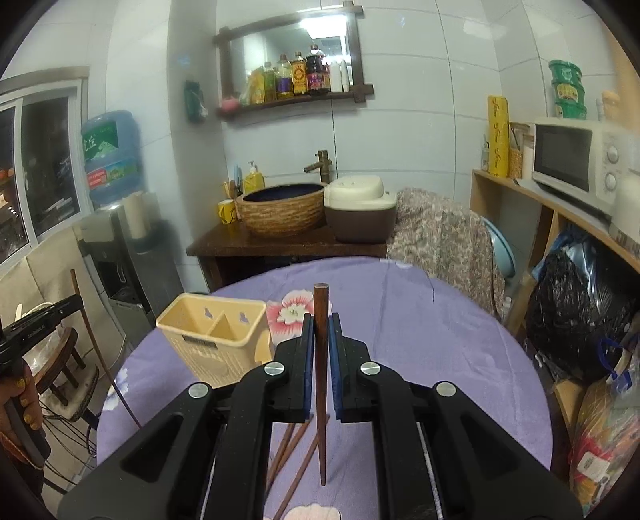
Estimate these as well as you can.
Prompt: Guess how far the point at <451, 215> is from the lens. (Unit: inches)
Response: approx. 27.1 inches

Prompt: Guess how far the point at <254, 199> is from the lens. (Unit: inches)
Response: approx. 40.2 inches

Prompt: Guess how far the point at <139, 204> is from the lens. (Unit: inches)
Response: approx. 27.9 inches

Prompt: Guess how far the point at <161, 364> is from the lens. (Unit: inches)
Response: approx. 14.5 inches

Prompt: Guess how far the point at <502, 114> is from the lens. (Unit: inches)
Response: approx. 26.2 inches

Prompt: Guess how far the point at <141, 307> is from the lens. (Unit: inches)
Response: approx. 32.5 inches

